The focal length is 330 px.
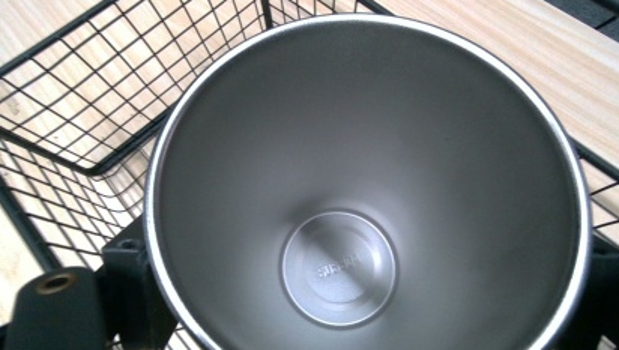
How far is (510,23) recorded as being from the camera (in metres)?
0.220

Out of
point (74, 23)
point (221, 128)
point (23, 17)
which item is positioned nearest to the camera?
point (221, 128)

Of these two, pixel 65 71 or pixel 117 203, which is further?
pixel 65 71

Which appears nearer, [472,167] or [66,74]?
[472,167]

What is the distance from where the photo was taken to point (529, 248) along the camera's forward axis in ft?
0.230

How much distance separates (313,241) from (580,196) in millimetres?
86

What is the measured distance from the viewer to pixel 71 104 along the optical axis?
212mm

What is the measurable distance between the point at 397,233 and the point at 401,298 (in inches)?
0.87

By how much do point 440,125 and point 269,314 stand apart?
0.235 ft

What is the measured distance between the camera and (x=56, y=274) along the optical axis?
0.202 ft

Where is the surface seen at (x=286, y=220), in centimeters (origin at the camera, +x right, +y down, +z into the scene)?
(-0.9, 1.7, 12.1)

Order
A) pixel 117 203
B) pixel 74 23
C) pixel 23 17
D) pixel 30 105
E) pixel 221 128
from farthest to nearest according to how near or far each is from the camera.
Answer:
pixel 23 17
pixel 30 105
pixel 117 203
pixel 74 23
pixel 221 128

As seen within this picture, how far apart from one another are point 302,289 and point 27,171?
189mm

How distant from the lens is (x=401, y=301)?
105 mm

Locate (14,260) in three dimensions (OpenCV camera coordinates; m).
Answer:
(-0.162, 0.047, 0.178)

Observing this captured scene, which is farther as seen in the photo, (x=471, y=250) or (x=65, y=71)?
(x=65, y=71)

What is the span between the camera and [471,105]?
0.078m

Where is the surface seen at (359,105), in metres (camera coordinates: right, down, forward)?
(0.014, -0.020, 0.093)

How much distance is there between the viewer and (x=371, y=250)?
123 mm

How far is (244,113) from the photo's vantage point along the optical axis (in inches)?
3.35

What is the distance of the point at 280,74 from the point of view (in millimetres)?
83

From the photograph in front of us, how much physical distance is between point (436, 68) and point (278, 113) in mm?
42

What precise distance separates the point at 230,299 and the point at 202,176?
1.24 inches
